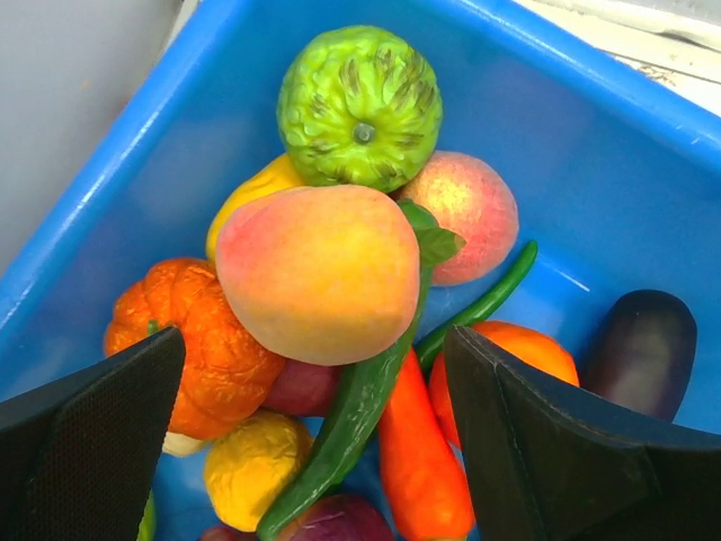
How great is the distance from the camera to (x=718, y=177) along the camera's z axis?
187mm

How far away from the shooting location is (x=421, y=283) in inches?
8.07

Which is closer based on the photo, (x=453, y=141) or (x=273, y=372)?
(x=273, y=372)

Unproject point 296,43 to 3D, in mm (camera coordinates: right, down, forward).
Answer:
(-28, -100, 214)

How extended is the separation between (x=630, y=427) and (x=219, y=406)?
0.154m

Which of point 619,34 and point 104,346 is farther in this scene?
point 619,34

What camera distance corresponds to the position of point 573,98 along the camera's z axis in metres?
0.193

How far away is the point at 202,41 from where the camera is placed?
0.186 meters

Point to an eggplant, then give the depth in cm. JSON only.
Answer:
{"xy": [643, 349], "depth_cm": 24.9}

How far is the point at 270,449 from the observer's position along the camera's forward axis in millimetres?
225

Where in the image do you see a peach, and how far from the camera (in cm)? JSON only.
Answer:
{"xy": [317, 271], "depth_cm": 15.8}

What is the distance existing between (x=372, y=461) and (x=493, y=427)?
0.588ft

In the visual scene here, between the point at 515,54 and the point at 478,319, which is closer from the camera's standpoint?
the point at 515,54

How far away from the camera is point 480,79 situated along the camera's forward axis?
8.27 inches

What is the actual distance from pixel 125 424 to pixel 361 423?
137 mm

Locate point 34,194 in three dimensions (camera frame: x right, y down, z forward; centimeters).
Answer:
(-18.2, -4.2, 26.2)

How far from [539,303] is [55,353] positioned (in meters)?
0.253

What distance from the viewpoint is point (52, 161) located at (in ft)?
0.882

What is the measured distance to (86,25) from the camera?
26.1 centimetres
